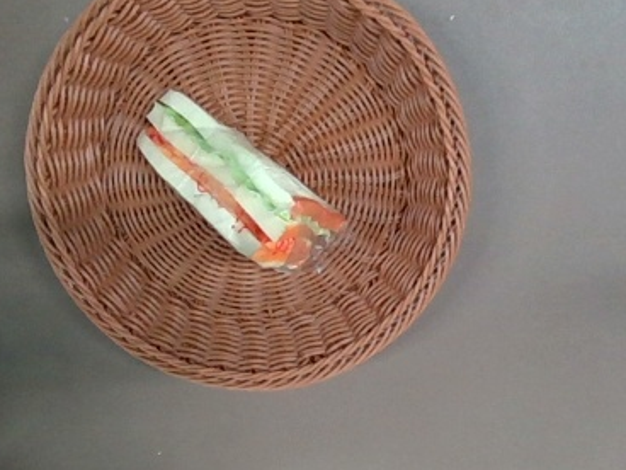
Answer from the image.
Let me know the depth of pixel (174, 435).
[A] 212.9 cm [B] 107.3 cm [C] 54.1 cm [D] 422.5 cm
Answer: [C] 54.1 cm
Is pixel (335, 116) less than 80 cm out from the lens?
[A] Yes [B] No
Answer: [A] Yes
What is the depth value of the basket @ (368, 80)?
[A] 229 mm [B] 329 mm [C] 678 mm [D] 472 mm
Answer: [D] 472 mm
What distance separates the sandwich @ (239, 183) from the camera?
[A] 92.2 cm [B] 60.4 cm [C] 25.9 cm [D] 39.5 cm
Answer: [D] 39.5 cm
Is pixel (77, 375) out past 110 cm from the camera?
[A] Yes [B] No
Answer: [B] No
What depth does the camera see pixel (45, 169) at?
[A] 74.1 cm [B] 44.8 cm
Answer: [B] 44.8 cm
